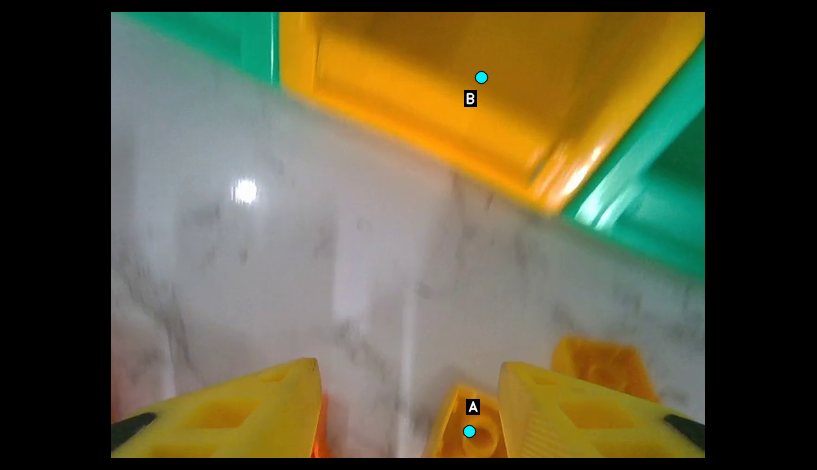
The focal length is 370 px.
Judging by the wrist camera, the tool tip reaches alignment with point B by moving up.
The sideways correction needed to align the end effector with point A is 0.9 inches right.
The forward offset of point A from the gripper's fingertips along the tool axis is 1.1 inches.
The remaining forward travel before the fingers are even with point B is 4.6 inches.
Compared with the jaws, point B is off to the right.
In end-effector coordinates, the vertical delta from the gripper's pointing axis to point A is 2.2 inches down.
